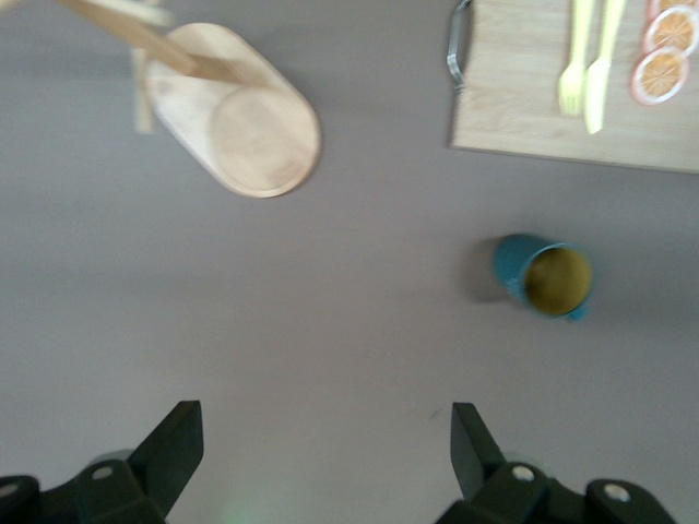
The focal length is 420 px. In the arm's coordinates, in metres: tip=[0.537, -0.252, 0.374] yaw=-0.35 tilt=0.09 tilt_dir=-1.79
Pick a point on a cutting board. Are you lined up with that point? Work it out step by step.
Cutting board: at (508, 114)
Going straight down, the gripper lands at: (341, 261)
Gap right in the image ≈ 0.196 m
Gap up in the image ≈ 0.174 m
Image right, in the arm's axes = (cos(yaw), sin(yaw)) = (cos(-0.35), sin(-0.35)) = (0.939, -0.343)
Image up, in the arm's axes = (-sin(yaw), cos(yaw)) = (0.343, 0.939)
Move = gap right × image right + gap up × image up = 0.196 × (0.939, -0.343) + 0.174 × (0.343, 0.939) = (0.244, 0.096) m
New position = tip + move = (0.537, -0.252) + (0.244, 0.096) = (0.781, -0.156) m
Distance to move = √(0.244² + 0.096²) = 0.262 m
Lined up (within 0.02 m)? 0.262 ≥ 0.02, so no
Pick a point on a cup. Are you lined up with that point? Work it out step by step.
Cup: at (547, 275)
Going straight down, the gripper lands at: (341, 261)
Gap right in the image ≈ 0.253 m
Gap up in the image ≈ -0.017 m
Image right, in the arm's axes = (cos(yaw), sin(yaw)) = (cos(-0.35), sin(-0.35)) = (0.939, -0.343)
Image up, in the arm's axes = (-sin(yaw), cos(yaw)) = (0.343, 0.939)
Move = gap right × image right + gap up × image up = 0.253 × (0.939, -0.343) + (-0.017) × (0.343, 0.939) = (0.232, -0.103) m
New position = tip + move = (0.537, -0.252) + (0.232, -0.103) = (0.769, -0.355) m
Distance to move = √(0.232² + (-0.103)²) = 0.254 m
Lined up (within 0.02 m)? 0.254 ≥ 0.02, so no
